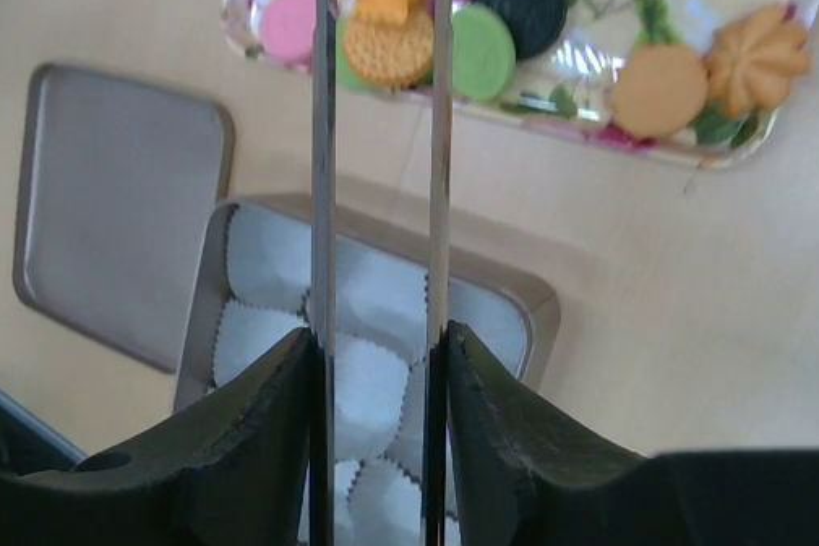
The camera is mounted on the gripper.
**Question:** As the camera sees it, how much left or right, up or down, and forward or back does the round orange cookie at pixel (657,96) need to travel to get to the orange flower-shaped cookie at pixel (754,60)?
**Answer:** 0.031 m to the right / 0.009 m up / 0.020 m back

**Question:** I need to know whether the round orange cookie at pixel (657,96) is narrow enough for fingers that open to 0.02 m. Is it? Reply YES or NO.
**Answer:** NO

